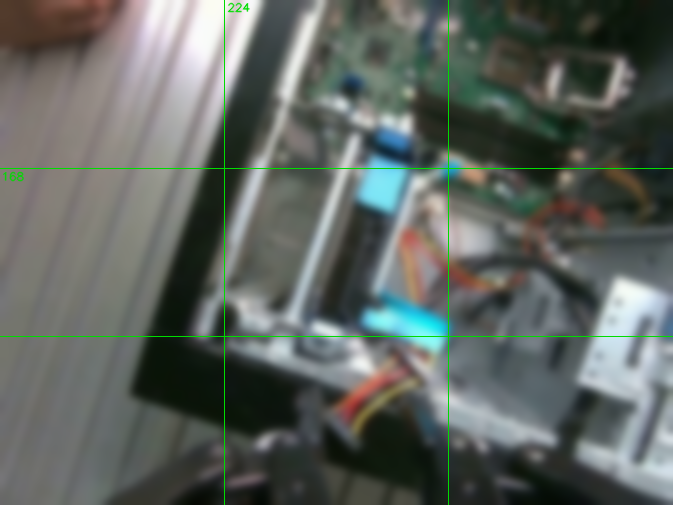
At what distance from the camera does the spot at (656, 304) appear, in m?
0.221
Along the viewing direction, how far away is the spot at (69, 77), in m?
0.376
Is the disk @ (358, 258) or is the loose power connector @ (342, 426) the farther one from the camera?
disk
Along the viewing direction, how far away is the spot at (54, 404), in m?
0.383
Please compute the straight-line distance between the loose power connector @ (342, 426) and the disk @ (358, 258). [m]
0.086
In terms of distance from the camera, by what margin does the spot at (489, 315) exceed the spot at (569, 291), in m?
0.103
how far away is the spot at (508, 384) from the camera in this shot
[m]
0.354
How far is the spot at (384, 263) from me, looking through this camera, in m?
0.233
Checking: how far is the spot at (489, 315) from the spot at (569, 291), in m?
0.108
